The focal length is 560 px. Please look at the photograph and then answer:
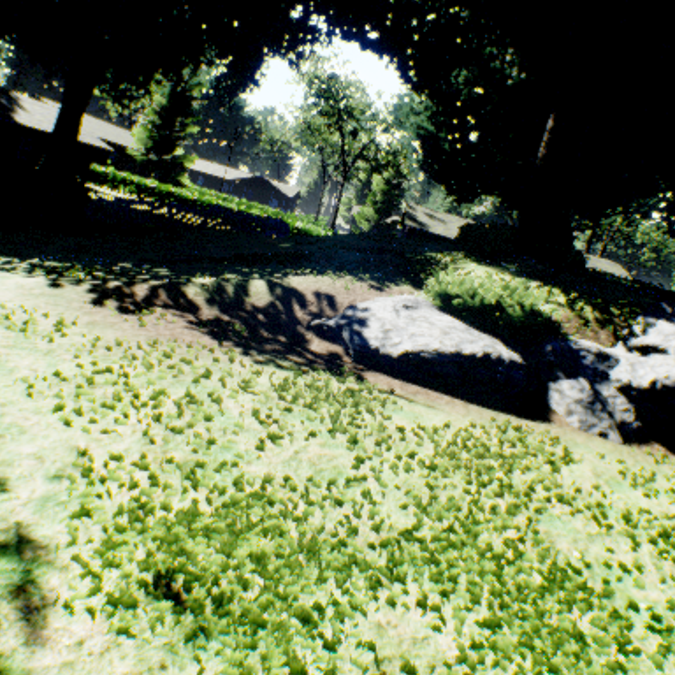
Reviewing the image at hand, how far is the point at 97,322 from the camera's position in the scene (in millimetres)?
8844

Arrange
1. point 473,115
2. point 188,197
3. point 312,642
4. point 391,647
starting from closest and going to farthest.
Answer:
1. point 312,642
2. point 391,647
3. point 473,115
4. point 188,197

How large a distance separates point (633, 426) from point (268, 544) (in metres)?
9.29

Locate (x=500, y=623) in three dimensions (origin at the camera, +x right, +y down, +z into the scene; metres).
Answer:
(1.22, 2.09, 4.60)

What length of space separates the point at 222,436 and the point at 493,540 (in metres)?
2.95

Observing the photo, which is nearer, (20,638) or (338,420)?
(20,638)

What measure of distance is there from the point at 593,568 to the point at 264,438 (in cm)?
355

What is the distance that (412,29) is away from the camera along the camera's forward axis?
26656 millimetres

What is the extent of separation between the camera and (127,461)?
528cm

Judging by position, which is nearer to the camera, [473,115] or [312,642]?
[312,642]

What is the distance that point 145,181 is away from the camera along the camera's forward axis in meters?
51.0

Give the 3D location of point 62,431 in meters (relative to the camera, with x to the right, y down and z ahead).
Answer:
(-2.55, 0.83, 5.43)

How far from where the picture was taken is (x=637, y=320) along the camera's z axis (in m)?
13.7

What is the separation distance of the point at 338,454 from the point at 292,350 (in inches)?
161

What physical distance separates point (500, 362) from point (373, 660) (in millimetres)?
7906

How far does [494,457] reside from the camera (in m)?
8.08

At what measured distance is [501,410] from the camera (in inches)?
427

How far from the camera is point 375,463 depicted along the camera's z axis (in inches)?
269

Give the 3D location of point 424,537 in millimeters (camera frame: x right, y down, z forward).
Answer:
(788, 1746, 5419)

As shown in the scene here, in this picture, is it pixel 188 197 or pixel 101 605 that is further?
pixel 188 197

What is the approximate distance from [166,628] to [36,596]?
0.77 metres

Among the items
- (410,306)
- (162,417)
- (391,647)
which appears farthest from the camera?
(410,306)

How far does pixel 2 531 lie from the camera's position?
3956 mm
